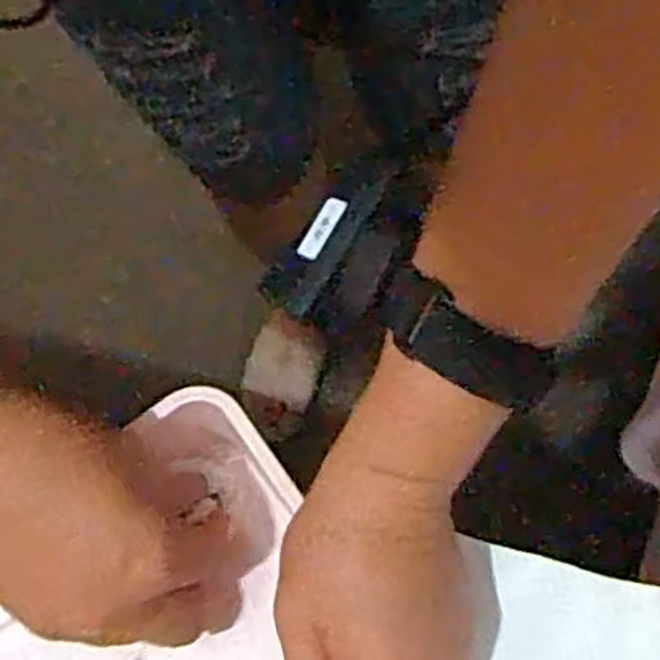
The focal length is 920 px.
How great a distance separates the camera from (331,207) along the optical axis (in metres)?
0.340

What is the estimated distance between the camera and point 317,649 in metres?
0.321

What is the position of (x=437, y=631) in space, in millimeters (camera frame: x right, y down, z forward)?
(39, 109, 323)

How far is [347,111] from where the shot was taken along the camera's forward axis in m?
0.326

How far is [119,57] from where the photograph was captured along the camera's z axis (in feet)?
1.070

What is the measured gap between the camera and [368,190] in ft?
1.084

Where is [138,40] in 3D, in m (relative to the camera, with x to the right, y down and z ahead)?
(-0.063, -0.097, 0.324)

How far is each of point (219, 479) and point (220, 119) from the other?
159 millimetres

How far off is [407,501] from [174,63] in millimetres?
172

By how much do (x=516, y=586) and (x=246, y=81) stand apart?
0.769 ft

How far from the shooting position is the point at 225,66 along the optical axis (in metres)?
0.329

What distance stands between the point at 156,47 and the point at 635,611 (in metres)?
0.297

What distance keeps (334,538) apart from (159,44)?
18.1 centimetres

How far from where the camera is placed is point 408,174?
1.056 ft

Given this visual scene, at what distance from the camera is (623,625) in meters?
0.386

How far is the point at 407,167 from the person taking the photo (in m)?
0.322

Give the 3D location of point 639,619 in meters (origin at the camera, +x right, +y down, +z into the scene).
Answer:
(0.136, 0.127, 0.386)
